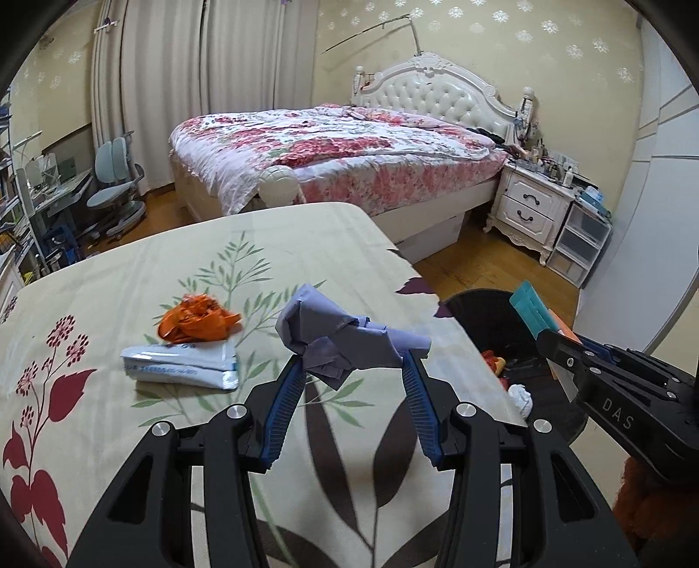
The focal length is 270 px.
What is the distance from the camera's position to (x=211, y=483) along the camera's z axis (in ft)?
0.147

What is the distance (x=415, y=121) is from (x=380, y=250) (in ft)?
5.431

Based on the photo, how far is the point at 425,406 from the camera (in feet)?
0.268

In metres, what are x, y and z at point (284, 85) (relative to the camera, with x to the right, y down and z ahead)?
(-0.752, -2.352, 2.287)

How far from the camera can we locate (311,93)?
2.574 meters

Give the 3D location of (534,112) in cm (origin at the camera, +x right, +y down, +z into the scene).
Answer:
(141.2, -139.0, 133.6)

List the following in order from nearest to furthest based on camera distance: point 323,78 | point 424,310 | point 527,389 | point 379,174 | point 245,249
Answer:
1. point 424,310
2. point 245,249
3. point 527,389
4. point 379,174
5. point 323,78

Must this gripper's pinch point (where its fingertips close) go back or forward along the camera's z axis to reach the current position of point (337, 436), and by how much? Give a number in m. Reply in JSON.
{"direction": "forward", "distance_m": 0.024}

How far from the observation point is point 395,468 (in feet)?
0.462

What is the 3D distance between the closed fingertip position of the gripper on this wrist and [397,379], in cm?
7.6

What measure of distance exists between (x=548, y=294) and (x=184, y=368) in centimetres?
172.7

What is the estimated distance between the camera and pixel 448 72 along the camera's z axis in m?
1.592

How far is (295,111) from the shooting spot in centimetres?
187.6

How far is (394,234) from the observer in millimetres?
1031

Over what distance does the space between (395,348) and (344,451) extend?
0.282 ft

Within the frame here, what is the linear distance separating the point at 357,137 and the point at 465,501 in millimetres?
996

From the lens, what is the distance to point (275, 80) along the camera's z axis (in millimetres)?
2177

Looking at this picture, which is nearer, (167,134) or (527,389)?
(527,389)

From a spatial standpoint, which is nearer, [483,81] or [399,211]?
[399,211]

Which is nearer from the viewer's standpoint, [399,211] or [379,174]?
[379,174]

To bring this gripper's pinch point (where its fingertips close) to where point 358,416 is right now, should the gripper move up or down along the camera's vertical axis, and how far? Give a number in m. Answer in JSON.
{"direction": "down", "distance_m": 0.047}

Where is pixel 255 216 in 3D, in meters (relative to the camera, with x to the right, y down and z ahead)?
(-0.140, -0.113, 0.364)

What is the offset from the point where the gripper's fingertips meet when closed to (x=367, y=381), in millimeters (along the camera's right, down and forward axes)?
(12, 29, 57)

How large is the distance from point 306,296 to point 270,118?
2138 mm

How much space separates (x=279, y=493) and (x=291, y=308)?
0.115 metres

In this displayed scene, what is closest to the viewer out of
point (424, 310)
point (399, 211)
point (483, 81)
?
point (424, 310)

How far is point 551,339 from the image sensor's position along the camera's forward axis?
13.6 centimetres
